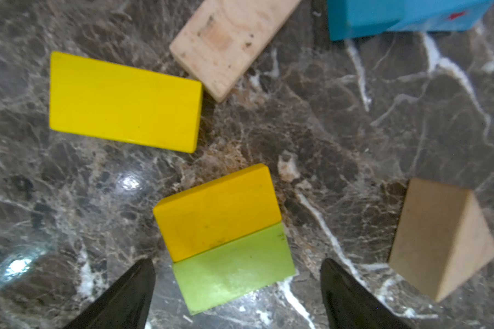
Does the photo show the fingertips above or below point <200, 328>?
The fingertips appear above point <200, 328> in the photo.
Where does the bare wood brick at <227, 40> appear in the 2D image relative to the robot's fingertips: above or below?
In the 2D image, the bare wood brick at <227, 40> is above the robot's fingertips.
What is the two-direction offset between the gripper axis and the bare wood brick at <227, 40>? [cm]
Move the gripper 0.3 cm to the left and 9.7 cm up.
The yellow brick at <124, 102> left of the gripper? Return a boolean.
True
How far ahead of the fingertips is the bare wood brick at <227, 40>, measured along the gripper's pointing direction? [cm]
Something like 3.1 cm.
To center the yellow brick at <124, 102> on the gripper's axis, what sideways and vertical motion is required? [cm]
Aligning the claw with the yellow brick at <124, 102> in the end effector's frame takes 4.7 cm to the left and 7.5 cm up.
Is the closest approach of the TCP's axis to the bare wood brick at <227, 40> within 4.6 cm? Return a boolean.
False
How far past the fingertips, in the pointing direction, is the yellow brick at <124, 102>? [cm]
Still 1.9 cm.
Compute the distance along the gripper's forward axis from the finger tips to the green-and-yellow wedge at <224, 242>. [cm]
Still 0.5 cm.
